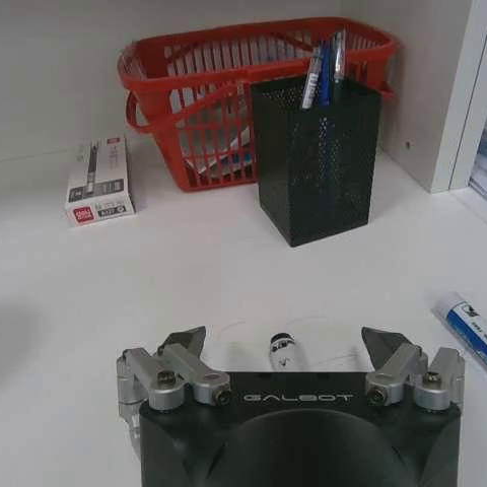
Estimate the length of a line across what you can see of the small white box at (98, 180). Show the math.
Physical size ≈ 5.7 cm
Endpoints: (68, 185), (128, 177)
Size in the image = √((128 − 68)² + (185 − 177)²) = 61 px
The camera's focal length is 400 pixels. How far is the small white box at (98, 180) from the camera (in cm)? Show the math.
Distance from the camera = focal length × physical size ÷ size in the image = 400 × 5.7 ÷ 61 = 37.4 cm
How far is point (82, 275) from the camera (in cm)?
30.9
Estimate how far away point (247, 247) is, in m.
0.32
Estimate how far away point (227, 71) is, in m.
0.31
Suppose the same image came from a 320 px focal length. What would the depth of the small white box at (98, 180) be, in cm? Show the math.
Distance from the camera = focal length × physical size ÷ size in the image = 320 × 5.7 ÷ 61 = 29.9 cm
